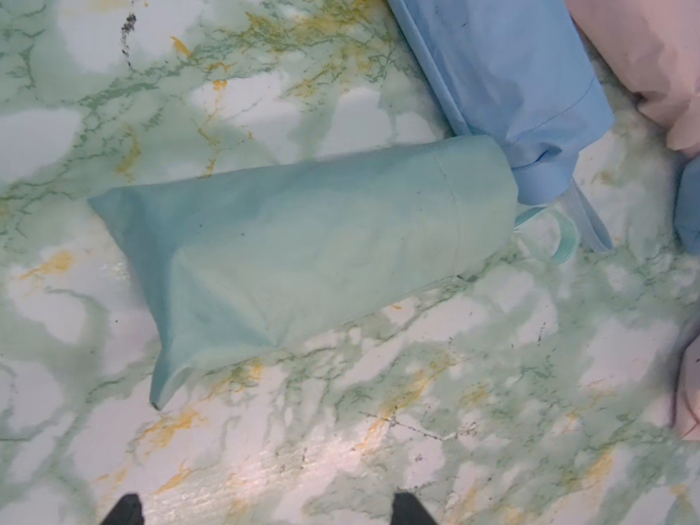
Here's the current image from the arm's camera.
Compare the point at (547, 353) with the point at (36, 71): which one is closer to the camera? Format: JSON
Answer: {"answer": "point at (36, 71)"}
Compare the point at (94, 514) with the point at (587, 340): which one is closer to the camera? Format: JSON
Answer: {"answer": "point at (94, 514)"}
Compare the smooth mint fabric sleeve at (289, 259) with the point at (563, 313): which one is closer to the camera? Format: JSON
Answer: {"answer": "smooth mint fabric sleeve at (289, 259)"}
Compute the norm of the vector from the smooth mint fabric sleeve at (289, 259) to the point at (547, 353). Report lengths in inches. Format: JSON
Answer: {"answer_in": 8.7}
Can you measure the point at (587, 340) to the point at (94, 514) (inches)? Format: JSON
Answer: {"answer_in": 12.5}
